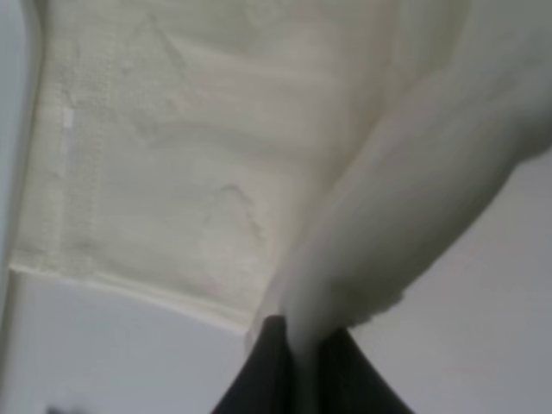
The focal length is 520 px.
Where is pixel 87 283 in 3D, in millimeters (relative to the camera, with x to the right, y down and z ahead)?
(-78, 33, 220)

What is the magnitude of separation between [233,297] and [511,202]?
0.361 ft

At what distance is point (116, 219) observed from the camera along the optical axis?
0.706ft

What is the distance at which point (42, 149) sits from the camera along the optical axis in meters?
0.219

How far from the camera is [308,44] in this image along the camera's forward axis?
191 millimetres

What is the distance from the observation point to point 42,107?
0.714 ft

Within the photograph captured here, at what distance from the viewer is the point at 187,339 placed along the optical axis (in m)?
0.212

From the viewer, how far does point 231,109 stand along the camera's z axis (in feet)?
0.656

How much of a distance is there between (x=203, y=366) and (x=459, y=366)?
0.323 feet

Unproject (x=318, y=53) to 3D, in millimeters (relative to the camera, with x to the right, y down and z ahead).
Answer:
(16, -55, 191)

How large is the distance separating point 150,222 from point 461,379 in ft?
0.441

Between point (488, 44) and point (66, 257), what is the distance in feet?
0.599

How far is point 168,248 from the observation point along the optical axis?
0.693ft

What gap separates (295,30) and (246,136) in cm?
4.2

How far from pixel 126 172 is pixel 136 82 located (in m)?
0.036

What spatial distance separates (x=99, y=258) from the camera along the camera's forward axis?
0.218m

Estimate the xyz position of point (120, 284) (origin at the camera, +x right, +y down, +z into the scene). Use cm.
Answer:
(-6.4, 3.3, 21.7)

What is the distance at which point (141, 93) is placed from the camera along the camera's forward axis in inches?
8.16
